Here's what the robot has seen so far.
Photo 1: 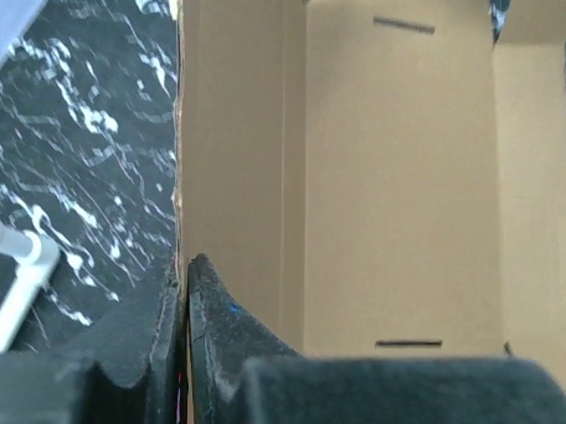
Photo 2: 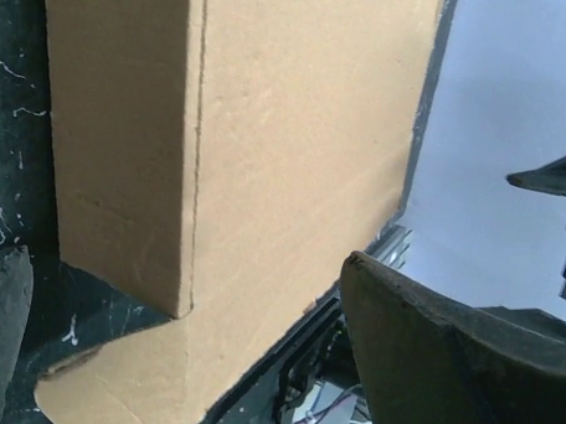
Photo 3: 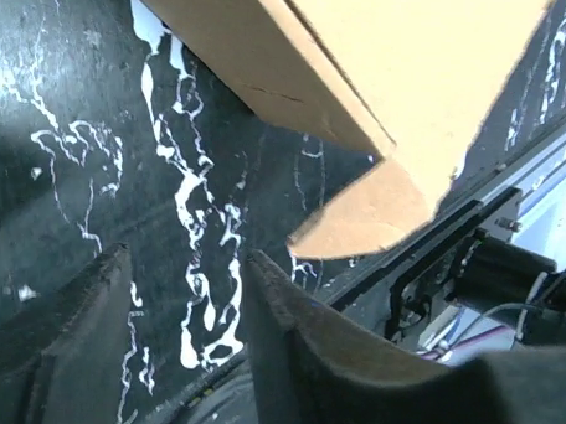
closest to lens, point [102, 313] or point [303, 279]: point [102, 313]
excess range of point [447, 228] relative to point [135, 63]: 27.7 cm
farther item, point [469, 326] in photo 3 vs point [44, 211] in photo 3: point [469, 326] in photo 3
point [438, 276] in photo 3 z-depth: 44.8 cm
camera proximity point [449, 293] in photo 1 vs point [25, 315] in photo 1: point [449, 293] in photo 1
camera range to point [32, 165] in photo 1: 58.9 cm
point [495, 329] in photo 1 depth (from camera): 46.1 cm
